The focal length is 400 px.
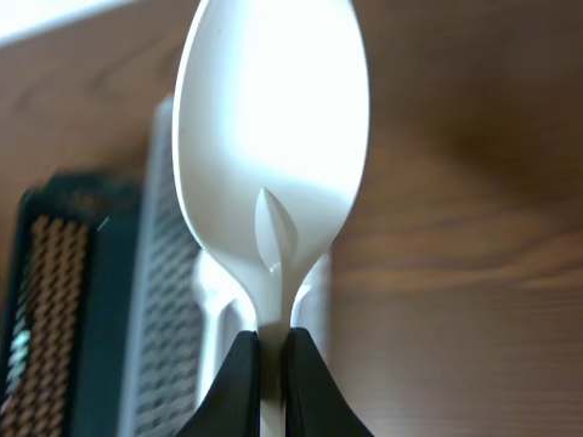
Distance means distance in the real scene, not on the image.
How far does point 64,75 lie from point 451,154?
0.42 metres

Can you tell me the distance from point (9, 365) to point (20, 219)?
0.375ft

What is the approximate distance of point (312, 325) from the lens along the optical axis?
0.31 meters

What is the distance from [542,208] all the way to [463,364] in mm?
122

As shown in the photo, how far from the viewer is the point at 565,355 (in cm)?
26.6

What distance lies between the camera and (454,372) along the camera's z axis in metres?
0.28

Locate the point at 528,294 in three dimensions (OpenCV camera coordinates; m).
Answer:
(0.161, 0.052, 0.278)

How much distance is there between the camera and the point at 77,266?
0.35 meters

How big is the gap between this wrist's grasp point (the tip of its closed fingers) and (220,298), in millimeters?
242

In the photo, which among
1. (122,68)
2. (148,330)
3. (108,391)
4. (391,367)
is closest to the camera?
(148,330)

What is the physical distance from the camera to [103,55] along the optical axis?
0.42 meters

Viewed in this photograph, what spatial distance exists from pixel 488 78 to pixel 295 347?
30.3 centimetres

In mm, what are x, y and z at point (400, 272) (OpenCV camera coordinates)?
(81, 41, 302)

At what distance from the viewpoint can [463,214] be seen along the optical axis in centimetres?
29.8

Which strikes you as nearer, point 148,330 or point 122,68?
point 148,330

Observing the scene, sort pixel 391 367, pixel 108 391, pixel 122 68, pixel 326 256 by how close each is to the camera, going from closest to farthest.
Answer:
pixel 391 367
pixel 326 256
pixel 108 391
pixel 122 68

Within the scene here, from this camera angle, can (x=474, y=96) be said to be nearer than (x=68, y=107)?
Yes

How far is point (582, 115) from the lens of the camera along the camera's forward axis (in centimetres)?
28.8

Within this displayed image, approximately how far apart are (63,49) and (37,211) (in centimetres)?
24.6

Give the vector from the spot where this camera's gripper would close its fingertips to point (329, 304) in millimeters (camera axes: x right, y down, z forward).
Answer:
(36, 33, 217)

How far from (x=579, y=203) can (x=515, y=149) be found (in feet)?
0.18

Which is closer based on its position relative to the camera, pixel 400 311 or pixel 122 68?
pixel 400 311

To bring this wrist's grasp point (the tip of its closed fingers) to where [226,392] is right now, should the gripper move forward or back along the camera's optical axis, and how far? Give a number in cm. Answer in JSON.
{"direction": "back", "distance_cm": 3.1}

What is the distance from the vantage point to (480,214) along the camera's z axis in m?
0.29

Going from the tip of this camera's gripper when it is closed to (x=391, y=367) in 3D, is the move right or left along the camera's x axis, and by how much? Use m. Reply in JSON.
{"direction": "right", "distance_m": 0.079}

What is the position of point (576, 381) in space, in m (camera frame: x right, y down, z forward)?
(0.181, 0.104, 0.262)

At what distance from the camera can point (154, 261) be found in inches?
10.62
